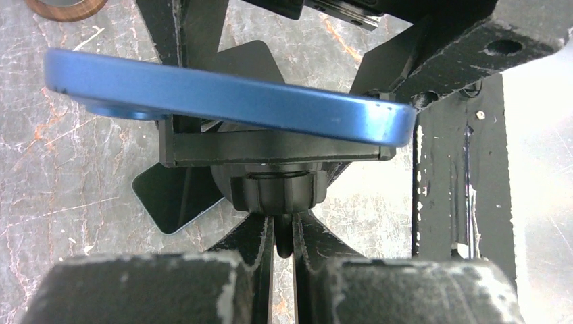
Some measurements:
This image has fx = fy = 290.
Question: Compare the depth of the spot at (42, 237) and the phone seen at (230, 101); which is closer to the camera? Answer in a sentence.
Answer: The closer one is the phone seen at (230, 101).

Question: Compare the depth of the spot at (536, 245) and the spot at (184, 161); which is closer to the camera? Answer in a sentence.
Answer: The closer one is the spot at (184, 161).

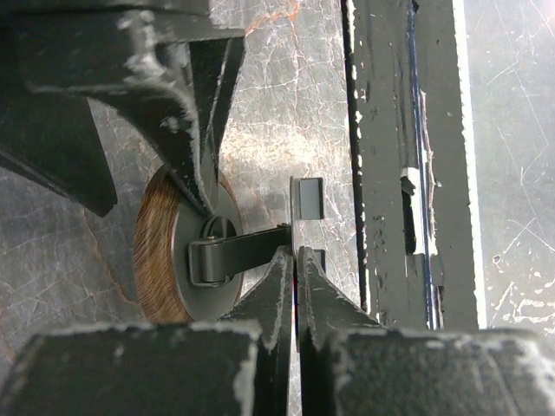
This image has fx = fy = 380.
Question: Compare the depth of the black rail seen at (402, 156) and the spot at (159, 94); which is closer to the camera? Answer in a sentence.
Answer: The closer one is the spot at (159, 94).

Question: Compare the depth of the thin grey plate seen at (309, 198) and the spot at (231, 19); which is closer to the camera? Answer in a sentence.
Answer: The closer one is the thin grey plate seen at (309, 198).

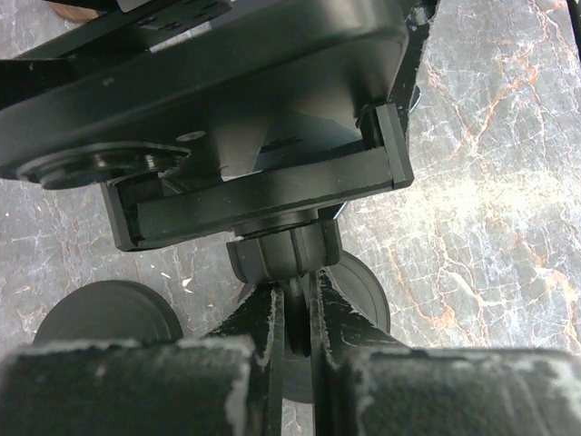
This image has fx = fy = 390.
Question: Compare the depth of the phone stand seen at (268, 186) and the spot at (24, 193); which is closer to the camera? Answer in a sentence.
Answer: The closer one is the phone stand seen at (268, 186).

Question: Compare the depth of the spot at (437, 179) and the spot at (315, 185); which is closer to the camera? Answer in a sentence.
Answer: The closer one is the spot at (315, 185).

